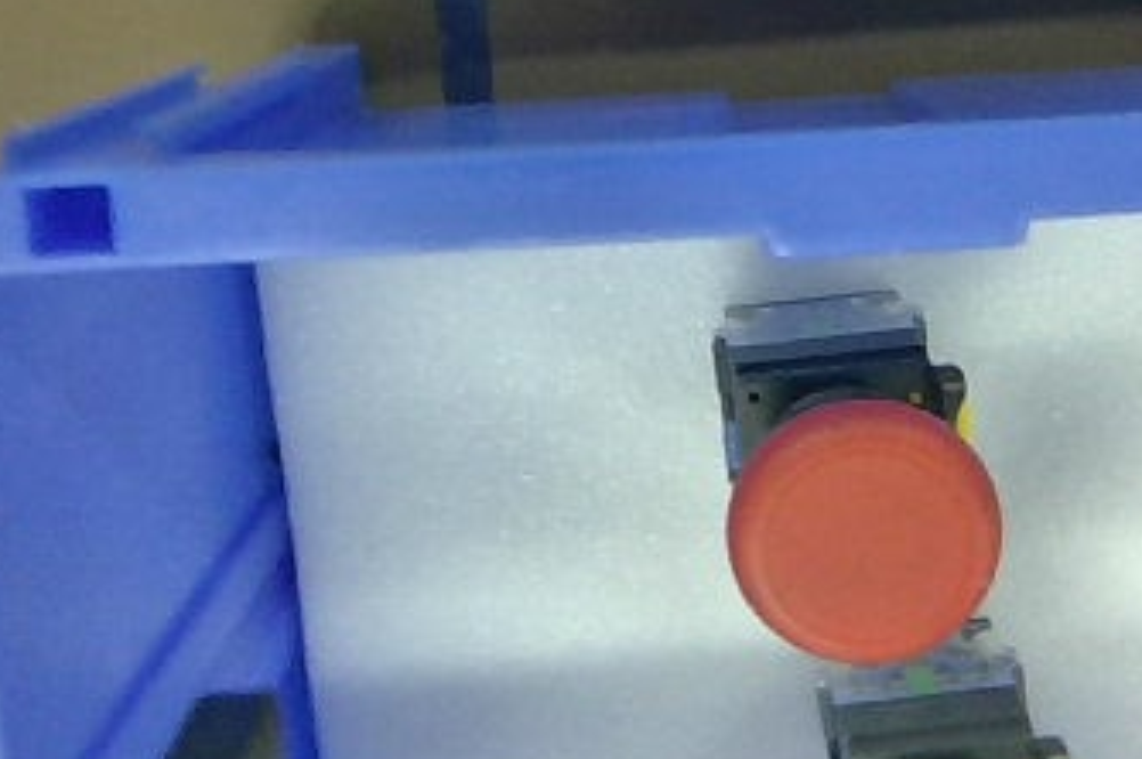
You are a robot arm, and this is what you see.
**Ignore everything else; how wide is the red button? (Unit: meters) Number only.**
0.04

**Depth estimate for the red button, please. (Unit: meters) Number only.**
0.23

